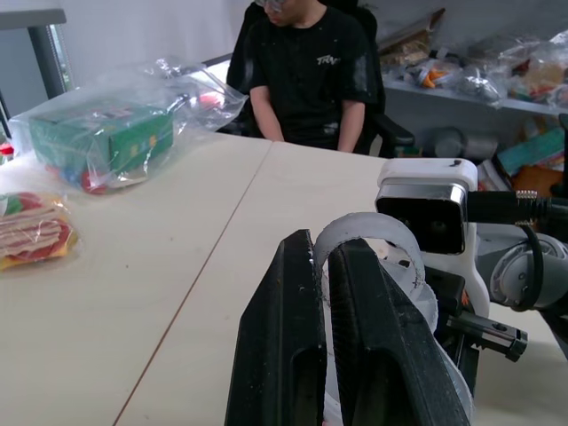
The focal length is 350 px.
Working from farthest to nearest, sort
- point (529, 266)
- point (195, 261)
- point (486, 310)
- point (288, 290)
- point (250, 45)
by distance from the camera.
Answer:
point (250, 45)
point (195, 261)
point (529, 266)
point (486, 310)
point (288, 290)

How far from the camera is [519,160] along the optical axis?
1.343 m

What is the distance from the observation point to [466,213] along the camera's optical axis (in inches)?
6.19

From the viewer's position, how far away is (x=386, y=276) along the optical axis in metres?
0.075

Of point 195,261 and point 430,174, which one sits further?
point 195,261

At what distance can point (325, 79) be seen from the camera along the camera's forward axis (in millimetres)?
1041

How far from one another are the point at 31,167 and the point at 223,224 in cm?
29.3

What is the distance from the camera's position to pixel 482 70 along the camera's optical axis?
1.345 meters

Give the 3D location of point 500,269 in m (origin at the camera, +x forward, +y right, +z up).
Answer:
(0.244, 0.152, -0.038)

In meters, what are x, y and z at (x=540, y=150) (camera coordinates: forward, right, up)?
(1.307, 0.973, 0.246)

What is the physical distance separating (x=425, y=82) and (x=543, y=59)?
417 mm

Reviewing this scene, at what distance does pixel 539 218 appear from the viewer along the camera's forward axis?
0.149m

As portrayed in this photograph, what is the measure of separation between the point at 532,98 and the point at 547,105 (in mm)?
56

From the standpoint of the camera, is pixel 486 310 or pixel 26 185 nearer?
pixel 486 310

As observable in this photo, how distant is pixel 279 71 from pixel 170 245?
79.7 centimetres

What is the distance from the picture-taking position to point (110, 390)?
265 mm

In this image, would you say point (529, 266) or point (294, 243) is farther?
point (529, 266)

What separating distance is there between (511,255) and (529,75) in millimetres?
1429

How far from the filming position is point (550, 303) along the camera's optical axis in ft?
0.843

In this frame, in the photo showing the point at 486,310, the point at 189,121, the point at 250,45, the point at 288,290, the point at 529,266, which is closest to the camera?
the point at 288,290

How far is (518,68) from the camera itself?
133.5cm

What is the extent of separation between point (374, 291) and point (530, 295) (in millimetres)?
241

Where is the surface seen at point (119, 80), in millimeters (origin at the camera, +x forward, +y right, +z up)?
(584, -276, 227)
